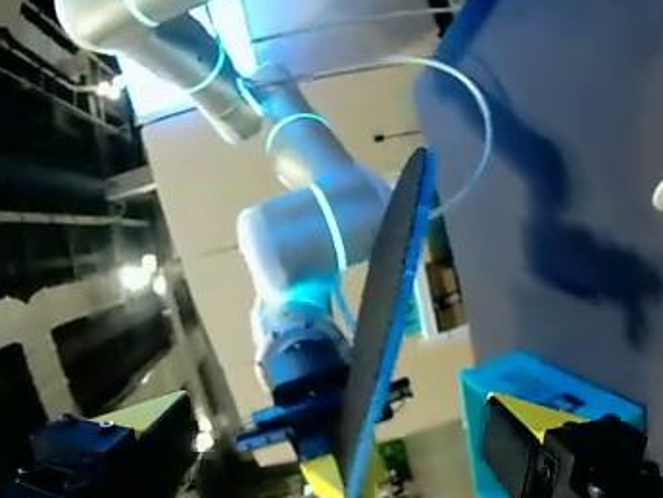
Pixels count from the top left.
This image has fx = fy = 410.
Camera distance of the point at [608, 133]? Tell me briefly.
The point at [608, 133] sits about 0.37 m away.
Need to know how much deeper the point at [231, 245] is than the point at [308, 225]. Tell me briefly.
1.84 m behind.
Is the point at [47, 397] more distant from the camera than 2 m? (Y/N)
Y
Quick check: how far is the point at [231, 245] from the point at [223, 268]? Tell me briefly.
My estimate is 0.15 m.
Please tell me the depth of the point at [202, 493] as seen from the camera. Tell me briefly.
The camera is 6.50 m from the point at [202, 493].
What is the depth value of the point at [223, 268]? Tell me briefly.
Looks like 2.33 m.
